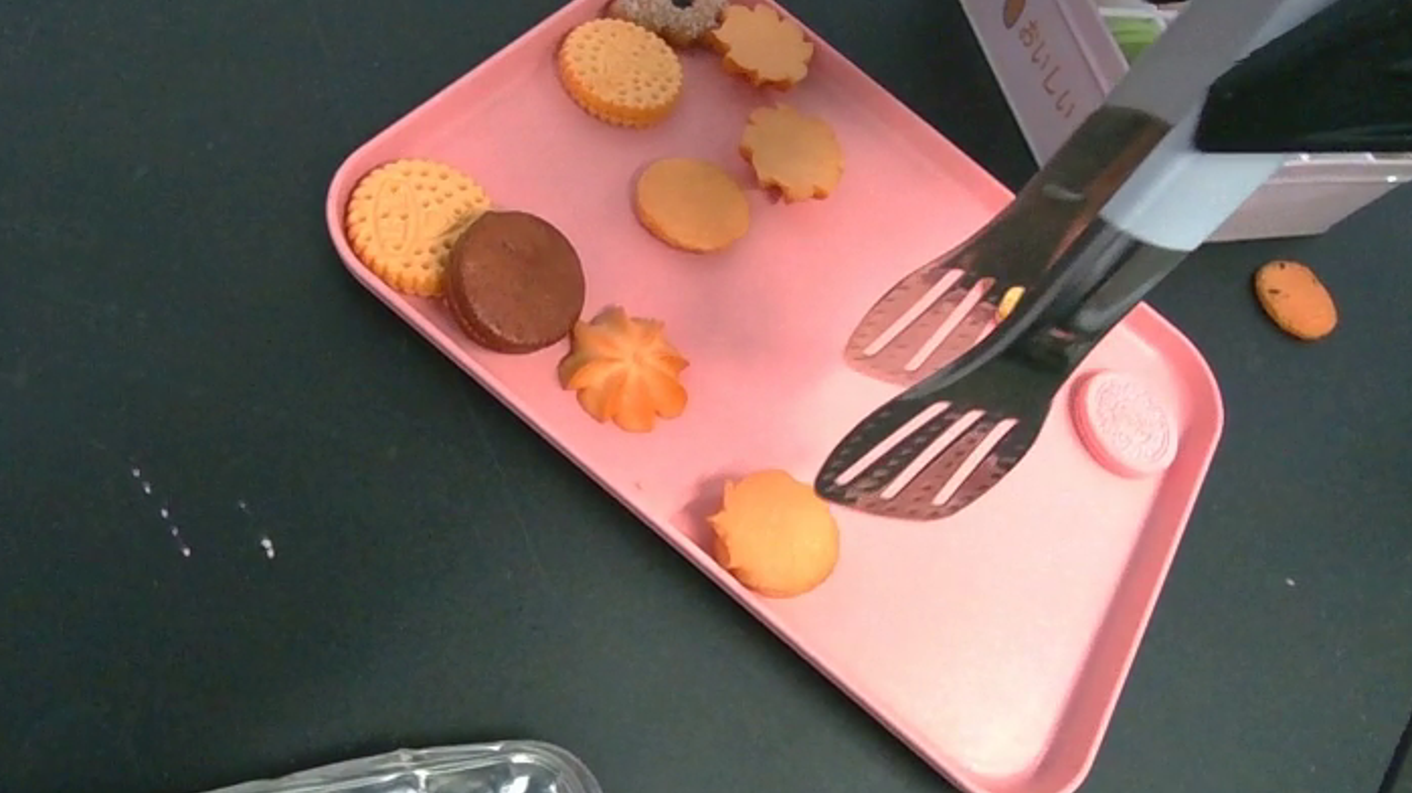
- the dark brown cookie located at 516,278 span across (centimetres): 4.2
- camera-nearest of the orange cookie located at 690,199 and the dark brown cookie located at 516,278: dark brown cookie
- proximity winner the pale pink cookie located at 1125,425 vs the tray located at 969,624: tray
